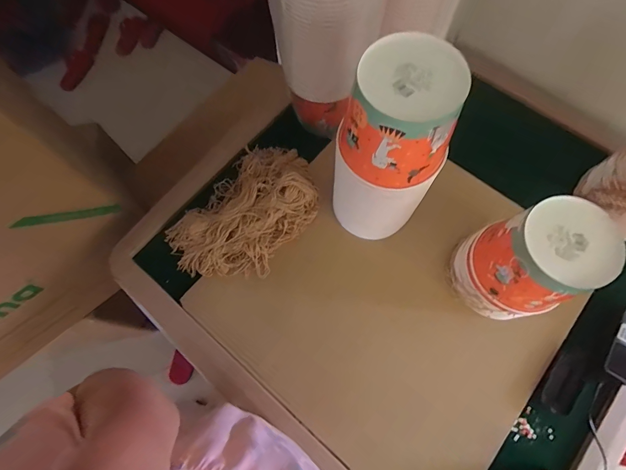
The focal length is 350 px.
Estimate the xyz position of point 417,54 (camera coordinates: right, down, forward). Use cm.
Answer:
(12.2, -20.9, 40.8)

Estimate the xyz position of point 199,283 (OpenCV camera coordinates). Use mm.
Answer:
(-226, 97, 698)

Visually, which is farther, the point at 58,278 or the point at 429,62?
the point at 58,278

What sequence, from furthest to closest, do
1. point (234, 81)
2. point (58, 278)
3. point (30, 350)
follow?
point (234, 81) → point (30, 350) → point (58, 278)

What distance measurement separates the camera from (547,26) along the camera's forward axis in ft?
2.283

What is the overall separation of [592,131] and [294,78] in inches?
24.44

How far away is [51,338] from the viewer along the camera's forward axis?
935mm

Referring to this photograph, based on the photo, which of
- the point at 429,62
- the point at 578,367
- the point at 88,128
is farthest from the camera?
the point at 88,128

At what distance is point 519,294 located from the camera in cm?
52.8

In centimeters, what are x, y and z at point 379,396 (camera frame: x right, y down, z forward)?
(14.4, 34.7, 75.6)

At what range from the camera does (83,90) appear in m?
1.993

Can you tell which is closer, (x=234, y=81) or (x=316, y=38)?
(x=316, y=38)

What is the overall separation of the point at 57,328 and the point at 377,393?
0.823m

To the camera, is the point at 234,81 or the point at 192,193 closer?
the point at 192,193

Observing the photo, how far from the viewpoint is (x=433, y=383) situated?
2.359ft

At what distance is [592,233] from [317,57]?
19.03 inches

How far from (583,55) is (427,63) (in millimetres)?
523

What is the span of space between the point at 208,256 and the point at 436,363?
0.516 m

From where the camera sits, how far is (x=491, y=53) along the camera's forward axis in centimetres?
72.7

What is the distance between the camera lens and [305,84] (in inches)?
24.65

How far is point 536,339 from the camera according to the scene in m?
0.646

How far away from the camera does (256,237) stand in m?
0.691

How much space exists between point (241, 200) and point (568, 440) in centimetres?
71.3
